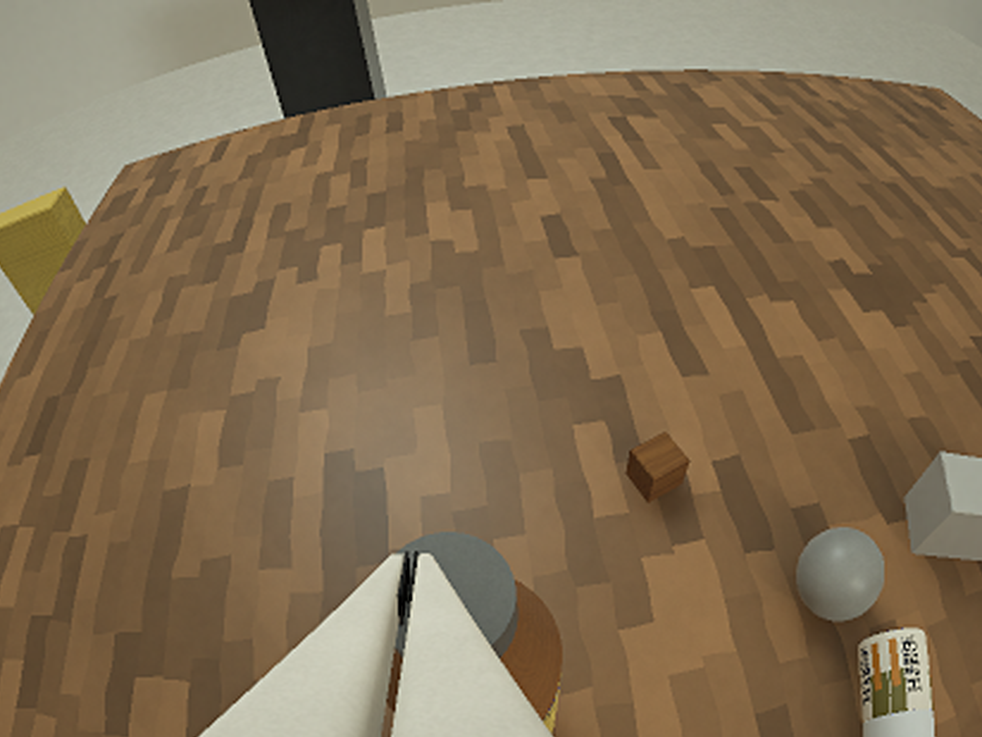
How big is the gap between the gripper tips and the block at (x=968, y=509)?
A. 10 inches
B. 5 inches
A.
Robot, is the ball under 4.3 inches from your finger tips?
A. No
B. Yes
A.
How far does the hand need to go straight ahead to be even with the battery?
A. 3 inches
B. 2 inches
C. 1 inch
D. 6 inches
B.
